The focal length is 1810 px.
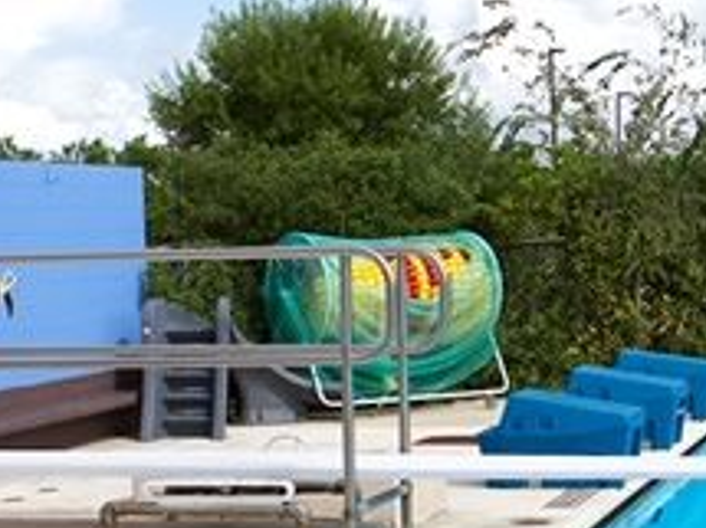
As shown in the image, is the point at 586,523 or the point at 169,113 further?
the point at 169,113

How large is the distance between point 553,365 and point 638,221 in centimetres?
157

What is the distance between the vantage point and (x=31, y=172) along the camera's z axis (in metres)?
13.8

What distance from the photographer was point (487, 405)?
16.0 metres

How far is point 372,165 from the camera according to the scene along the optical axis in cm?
1730

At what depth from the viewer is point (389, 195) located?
17.1 metres

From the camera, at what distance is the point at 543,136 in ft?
57.3

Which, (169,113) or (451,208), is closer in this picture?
(451,208)

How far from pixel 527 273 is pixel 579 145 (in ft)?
4.34

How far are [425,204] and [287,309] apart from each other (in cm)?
225

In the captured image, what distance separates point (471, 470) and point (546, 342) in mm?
9837

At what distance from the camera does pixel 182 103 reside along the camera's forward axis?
141 feet

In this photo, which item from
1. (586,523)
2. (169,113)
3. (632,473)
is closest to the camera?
(632,473)

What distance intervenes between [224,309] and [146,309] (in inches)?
56.6

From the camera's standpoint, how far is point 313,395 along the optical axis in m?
15.7

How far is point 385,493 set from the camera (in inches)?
294

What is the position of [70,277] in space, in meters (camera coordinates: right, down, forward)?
(-2.13, 0.09, 14.12)

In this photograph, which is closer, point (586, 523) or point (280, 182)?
point (586, 523)

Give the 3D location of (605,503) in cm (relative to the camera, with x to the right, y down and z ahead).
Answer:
(147, 140, 1049)

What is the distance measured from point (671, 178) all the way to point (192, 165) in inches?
179

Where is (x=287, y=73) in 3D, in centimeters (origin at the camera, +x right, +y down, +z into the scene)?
(-148, -435, 4158)

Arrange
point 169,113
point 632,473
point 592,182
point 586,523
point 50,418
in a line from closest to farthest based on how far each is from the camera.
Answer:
1. point 632,473
2. point 586,523
3. point 50,418
4. point 592,182
5. point 169,113

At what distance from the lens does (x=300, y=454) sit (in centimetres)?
792
